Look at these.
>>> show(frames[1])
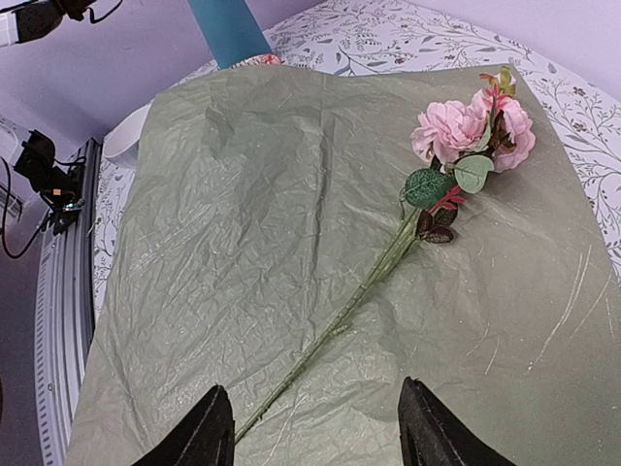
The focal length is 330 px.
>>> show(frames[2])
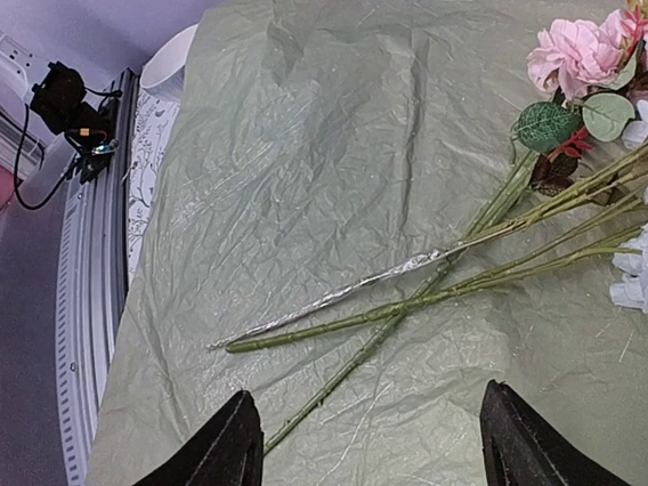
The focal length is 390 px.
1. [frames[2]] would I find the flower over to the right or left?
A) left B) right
B
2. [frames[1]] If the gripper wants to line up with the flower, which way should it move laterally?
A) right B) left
A
